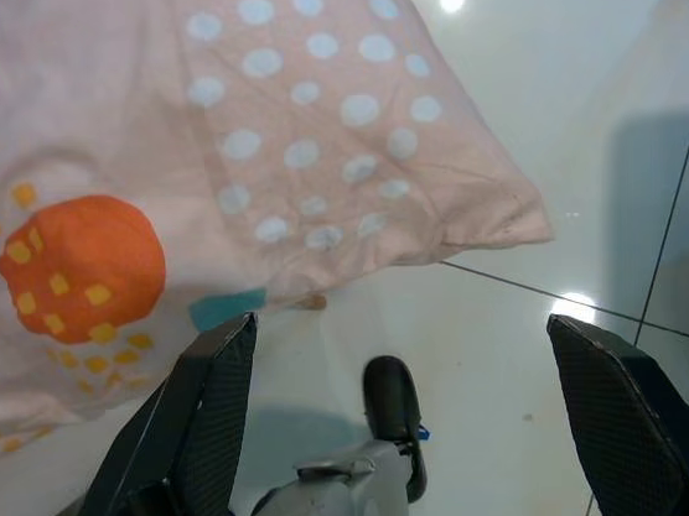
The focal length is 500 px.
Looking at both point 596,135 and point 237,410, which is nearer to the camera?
point 237,410

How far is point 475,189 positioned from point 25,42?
213 mm

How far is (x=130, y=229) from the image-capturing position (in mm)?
229

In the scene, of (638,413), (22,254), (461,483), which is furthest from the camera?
(461,483)

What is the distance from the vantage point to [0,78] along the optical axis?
218mm

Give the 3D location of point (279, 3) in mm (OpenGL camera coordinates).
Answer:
(-30, 118, -235)

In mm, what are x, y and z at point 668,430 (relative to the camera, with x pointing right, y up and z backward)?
(48, -26, -72)

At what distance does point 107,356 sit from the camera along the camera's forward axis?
24.4 centimetres

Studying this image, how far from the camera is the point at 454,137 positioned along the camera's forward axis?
0.816ft

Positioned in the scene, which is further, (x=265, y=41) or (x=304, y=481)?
(x=304, y=481)

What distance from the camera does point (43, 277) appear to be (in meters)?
0.228

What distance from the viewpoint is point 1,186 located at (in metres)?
0.219

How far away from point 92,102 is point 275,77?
8.0cm

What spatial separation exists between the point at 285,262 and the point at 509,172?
0.125 meters

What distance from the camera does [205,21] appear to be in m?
0.228

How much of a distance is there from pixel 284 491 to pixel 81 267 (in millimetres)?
183

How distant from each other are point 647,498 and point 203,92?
22.0cm

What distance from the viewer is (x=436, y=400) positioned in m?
0.677

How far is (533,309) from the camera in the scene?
0.692 m

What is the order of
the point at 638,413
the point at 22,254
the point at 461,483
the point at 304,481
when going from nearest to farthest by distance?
the point at 638,413 < the point at 22,254 < the point at 304,481 < the point at 461,483

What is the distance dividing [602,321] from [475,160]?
1.751 feet

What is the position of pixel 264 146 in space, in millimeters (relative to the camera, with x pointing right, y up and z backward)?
(-38, 53, -240)

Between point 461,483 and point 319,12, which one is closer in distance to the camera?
point 319,12
